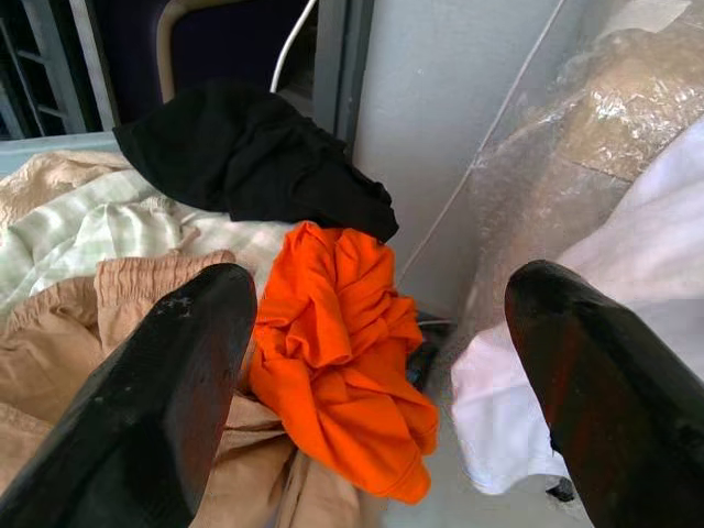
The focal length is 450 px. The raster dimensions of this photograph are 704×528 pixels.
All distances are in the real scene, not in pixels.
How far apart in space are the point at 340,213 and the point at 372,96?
21.70 inches

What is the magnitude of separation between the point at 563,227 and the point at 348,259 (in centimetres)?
15.7

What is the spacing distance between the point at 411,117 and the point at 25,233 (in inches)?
26.25

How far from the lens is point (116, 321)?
302 mm

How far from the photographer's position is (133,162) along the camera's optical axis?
0.41 metres

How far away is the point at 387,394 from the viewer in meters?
0.28

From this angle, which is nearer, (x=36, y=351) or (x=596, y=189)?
(x=596, y=189)

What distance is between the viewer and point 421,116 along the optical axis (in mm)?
845

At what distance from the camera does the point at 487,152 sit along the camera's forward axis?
29.4 centimetres

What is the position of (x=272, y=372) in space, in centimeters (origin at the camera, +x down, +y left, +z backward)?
(6.5, 5.1, -26.6)

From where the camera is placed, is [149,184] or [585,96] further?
[149,184]

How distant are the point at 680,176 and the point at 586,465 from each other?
208 mm

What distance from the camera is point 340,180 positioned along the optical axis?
1.262 ft

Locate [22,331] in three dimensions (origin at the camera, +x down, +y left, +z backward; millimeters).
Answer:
(46, 227, -300)

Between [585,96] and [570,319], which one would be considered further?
[585,96]

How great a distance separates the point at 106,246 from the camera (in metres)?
0.36

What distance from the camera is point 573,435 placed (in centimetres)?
7.4

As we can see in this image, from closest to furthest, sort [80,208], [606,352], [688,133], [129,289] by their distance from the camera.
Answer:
1. [606,352]
2. [688,133]
3. [129,289]
4. [80,208]

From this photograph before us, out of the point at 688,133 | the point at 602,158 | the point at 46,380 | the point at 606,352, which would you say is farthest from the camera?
the point at 46,380

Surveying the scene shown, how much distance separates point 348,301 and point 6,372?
0.22 meters

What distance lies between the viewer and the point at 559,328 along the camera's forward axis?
0.256ft

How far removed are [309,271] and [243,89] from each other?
0.22 m

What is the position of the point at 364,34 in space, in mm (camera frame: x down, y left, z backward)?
(-400, -12, -776)
